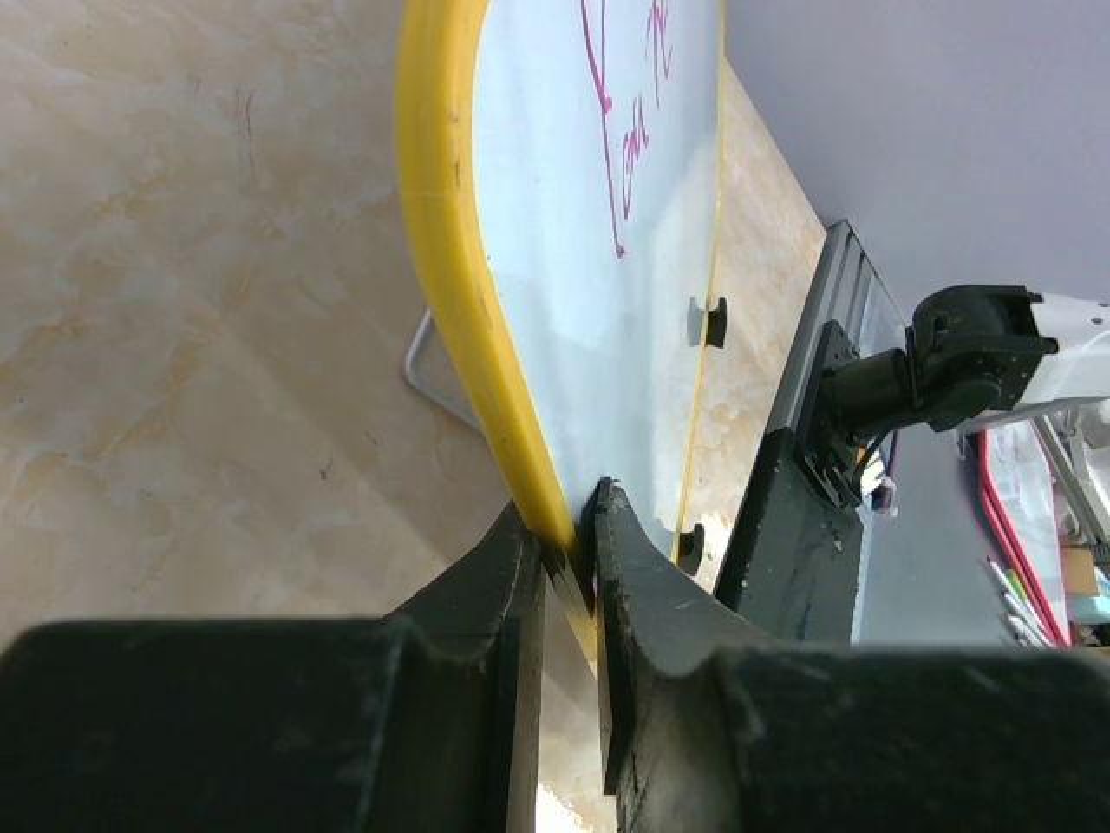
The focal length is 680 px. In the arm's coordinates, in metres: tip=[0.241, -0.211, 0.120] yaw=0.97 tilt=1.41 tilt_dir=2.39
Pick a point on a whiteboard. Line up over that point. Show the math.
Whiteboard: pixel (595, 125)
Going straight down, the gripper lands at: (345, 587)
Offset right in the picture ≈ -0.037 m, after correcting for the viewing angle (in raw pixels, the point is right of the landing spot)
Offset up in the picture ≈ 0.046 m
Picture right, in the arm's axes = (cos(yaw), sin(yaw)) = (cos(0.97), sin(0.97)) = (0.565, 0.825)
Picture up, in the arm's axes = (-sin(yaw), cos(yaw)) = (-0.825, 0.565)
Move = offset right · picture right + offset up · picture up = -0.037 · (0.565, 0.825) + 0.046 · (-0.825, 0.565) = (-0.059, -0.005) m
Goal = tip + move = (0.241, -0.211) + (-0.059, -0.005) = (0.182, -0.216) m
Distance to move = √((-0.059)² + (-0.005)²) = 0.059 m
Already lined up (within 0.02 m)? 0.059 ≥ 0.02, so no
